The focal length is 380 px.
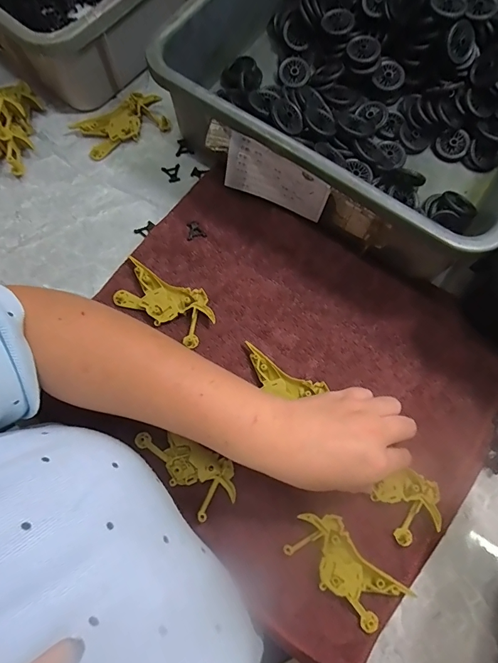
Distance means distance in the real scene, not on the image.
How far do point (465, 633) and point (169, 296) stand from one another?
390mm

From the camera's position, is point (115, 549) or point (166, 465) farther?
point (166, 465)

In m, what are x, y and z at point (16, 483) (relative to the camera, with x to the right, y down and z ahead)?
(-0.128, 0.084, 0.211)

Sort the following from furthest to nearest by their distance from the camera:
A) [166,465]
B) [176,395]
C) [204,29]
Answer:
[204,29] → [166,465] → [176,395]

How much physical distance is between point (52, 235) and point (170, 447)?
26.2 centimetres

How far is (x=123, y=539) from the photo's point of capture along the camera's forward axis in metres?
0.231

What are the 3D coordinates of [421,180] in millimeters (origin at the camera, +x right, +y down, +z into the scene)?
(175, -153, 389)

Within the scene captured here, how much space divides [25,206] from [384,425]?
0.432 m

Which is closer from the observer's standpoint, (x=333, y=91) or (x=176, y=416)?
(x=176, y=416)

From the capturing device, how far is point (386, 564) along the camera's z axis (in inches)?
12.60

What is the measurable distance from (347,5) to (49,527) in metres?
0.579

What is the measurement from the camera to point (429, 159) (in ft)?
1.439

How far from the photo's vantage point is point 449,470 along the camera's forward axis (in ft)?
1.119

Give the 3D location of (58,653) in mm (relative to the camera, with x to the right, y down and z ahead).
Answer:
(-87, 148, 176)

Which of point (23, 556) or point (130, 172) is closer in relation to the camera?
point (23, 556)

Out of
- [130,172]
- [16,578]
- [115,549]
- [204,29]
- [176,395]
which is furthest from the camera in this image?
[130,172]

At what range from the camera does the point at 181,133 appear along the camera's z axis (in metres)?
0.443

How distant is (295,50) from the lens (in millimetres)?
467

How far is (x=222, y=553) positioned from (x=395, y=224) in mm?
320

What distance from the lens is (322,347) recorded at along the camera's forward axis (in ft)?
1.234

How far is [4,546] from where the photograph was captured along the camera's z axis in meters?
0.185

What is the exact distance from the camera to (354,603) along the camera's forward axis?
0.311 metres

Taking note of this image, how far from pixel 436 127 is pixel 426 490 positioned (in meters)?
0.379
